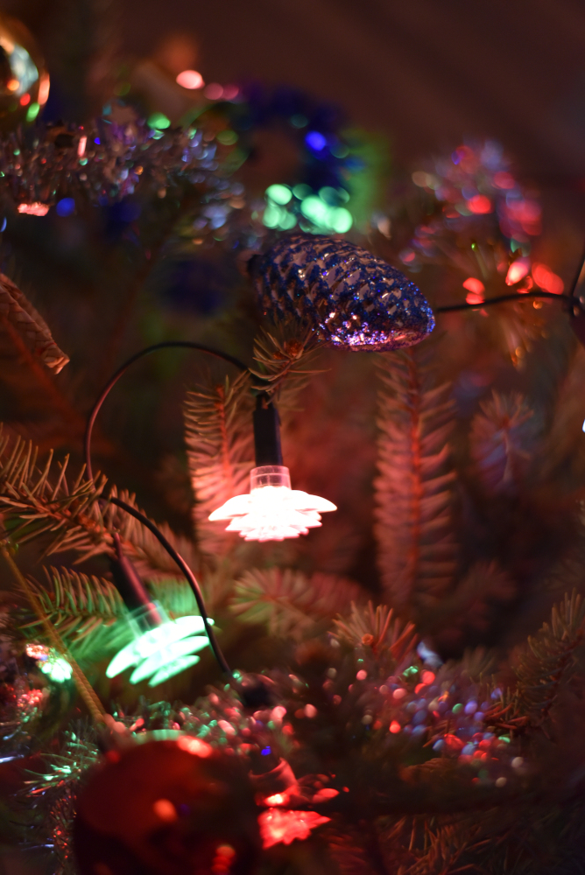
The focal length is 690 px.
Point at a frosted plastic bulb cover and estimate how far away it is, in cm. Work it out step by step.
Location: (272, 507)
Edge pixels: (210, 514), (334, 504)
Span in pixels = √((334 - 210)² + (514 - 504)²) = 124 px
Actual span ≈ 4.1 cm
Depth = focal length · actual span / span in pixels = 690 · 4.1 / 124 = 22.8 cm
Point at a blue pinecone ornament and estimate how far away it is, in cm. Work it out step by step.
Location: (341, 293)
Edge pixels: (254, 260), (433, 328)
Span in pixels = √((433 - 254)² + (328 - 260)²) = 191 px
Actual span ≈ 6.1 cm
Depth = focal length · actual span / span in pixels = 690 · 6.1 / 191 = 22.0 cm
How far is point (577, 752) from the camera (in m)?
0.16
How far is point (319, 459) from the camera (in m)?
0.31
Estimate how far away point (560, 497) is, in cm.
29.6
